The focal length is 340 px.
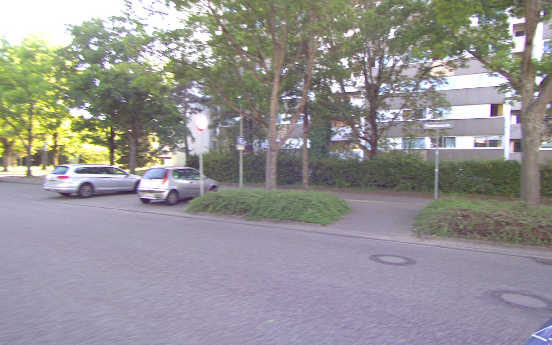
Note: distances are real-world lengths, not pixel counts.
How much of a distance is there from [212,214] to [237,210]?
2.73ft

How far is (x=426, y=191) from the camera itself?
16.7 m

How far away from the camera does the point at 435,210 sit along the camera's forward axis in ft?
28.4

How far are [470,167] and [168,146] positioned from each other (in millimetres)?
31976

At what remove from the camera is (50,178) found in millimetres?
14344

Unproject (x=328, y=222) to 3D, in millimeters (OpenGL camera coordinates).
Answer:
(1439, -1332, -9264)

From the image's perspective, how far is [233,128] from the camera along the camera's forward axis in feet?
80.5

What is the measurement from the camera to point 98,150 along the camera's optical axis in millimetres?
39201

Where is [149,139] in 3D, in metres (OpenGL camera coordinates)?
(-18.11, 4.47, -47.63)

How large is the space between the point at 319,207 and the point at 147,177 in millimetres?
7051

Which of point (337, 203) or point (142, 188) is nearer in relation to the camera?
point (337, 203)

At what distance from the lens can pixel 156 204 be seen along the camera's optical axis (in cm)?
1292

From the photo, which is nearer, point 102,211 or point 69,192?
point 102,211

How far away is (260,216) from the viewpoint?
989 cm

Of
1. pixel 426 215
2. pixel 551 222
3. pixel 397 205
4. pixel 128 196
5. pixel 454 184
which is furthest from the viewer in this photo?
pixel 454 184

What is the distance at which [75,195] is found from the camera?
15.4 metres

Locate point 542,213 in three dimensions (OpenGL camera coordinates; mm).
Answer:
(6013, -892, -7643)

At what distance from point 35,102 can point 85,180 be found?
17.0m

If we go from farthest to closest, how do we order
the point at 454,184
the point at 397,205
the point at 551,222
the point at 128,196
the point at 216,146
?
the point at 216,146 > the point at 454,184 > the point at 128,196 > the point at 397,205 > the point at 551,222

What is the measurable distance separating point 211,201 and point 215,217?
0.85 m

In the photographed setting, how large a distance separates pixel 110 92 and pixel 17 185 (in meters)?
8.51

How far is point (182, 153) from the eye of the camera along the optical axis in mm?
49169

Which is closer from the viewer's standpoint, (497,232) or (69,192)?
(497,232)
